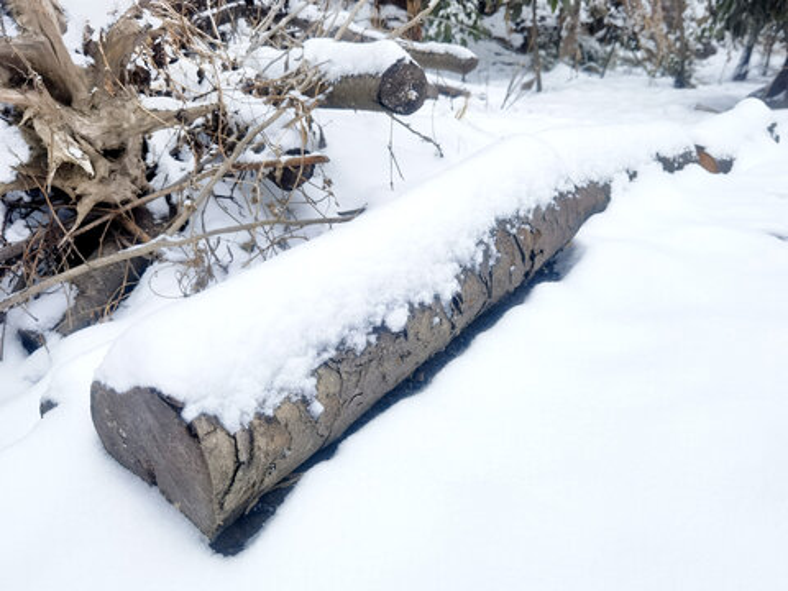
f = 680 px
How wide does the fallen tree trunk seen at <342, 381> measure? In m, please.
roughly 0.408 m

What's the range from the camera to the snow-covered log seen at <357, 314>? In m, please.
Close to 2.327 m.

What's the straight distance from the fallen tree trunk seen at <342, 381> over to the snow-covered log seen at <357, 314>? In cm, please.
roughly 23.6 cm

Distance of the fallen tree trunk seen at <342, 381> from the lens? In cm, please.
I'd say 225.6 cm.

